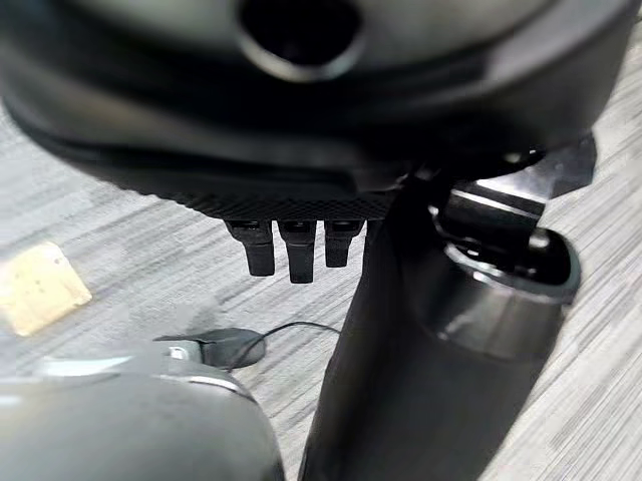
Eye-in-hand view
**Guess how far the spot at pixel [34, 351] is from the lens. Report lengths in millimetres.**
504 millimetres

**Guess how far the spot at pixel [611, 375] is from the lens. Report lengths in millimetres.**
782 millimetres

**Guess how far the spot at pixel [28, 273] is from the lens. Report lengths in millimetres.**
511 millimetres

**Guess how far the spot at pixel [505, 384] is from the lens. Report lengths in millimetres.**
64 millimetres

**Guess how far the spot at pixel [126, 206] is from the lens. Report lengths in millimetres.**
557 millimetres

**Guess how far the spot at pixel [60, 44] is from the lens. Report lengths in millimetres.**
42 millimetres

